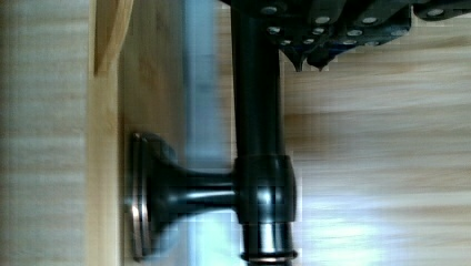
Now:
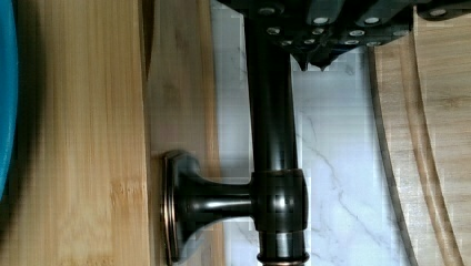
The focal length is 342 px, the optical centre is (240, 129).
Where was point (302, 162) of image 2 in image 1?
hidden
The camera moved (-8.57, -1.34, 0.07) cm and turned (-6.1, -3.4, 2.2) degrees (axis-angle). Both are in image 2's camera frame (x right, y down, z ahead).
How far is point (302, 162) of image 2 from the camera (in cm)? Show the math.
In image 1: hidden, so can't triangulate
Depth ≈ 22.3 cm
